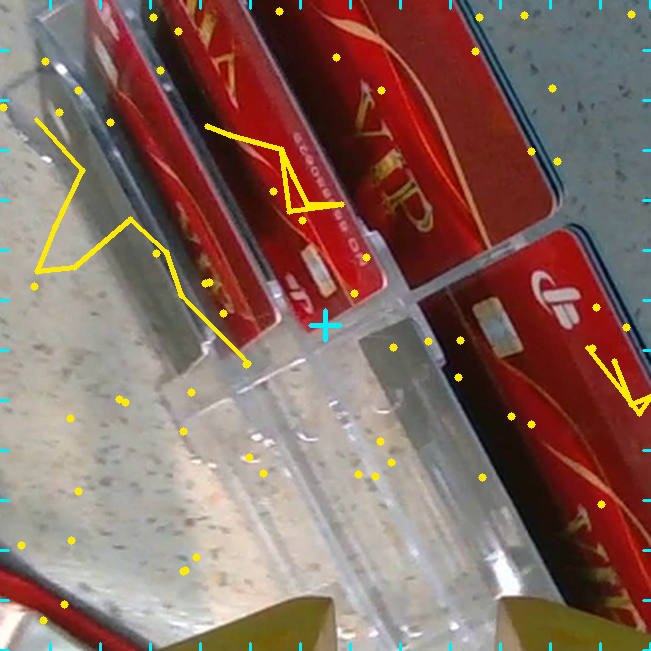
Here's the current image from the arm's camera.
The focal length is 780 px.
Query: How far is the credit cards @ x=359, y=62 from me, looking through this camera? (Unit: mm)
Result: 140
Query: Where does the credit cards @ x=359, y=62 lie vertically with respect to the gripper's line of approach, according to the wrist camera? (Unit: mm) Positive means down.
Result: -56
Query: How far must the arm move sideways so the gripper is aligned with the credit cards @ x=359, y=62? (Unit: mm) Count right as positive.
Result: -10
